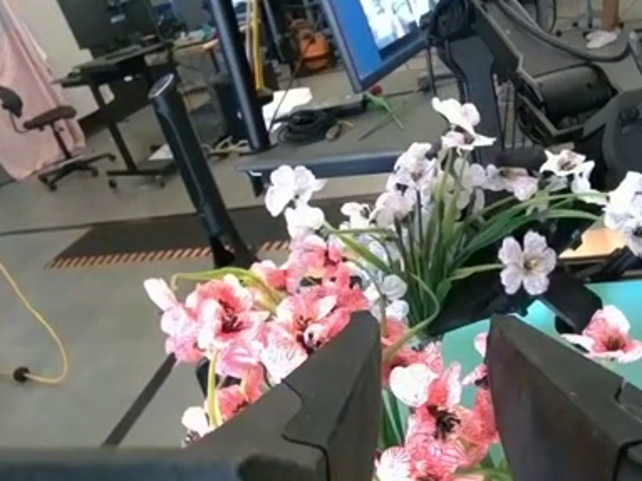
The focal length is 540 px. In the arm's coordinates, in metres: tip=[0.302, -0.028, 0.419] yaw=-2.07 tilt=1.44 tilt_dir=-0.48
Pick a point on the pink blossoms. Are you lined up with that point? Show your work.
Pink blossoms: pixel (265, 312)
Spot straight below the gripper: below the picture
Offset right in the picture ≈ -0.069 m
Offset up in the picture ≈ 0.093 m
Picture right, in the arm's axes = (cos(yaw), sin(yaw)) = (cos(-2.07), sin(-2.07)) = (-0.479, -0.878)
Picture up, in the arm's axes = (-sin(yaw), cos(yaw)) = (0.878, -0.479)
Move = offset right × picture right + offset up × picture up = -0.069 × (-0.479, -0.878) + 0.093 × (0.878, -0.479) = (0.115, 0.016) m
Target = tip + move = (0.302, -0.028) + (0.115, 0.016) = (0.417, -0.012) m
Length of the move = √(0.115² + 0.016²) = 0.116 m
Lined up (within 0.02 m)? 0.116 ≥ 0.02, so no
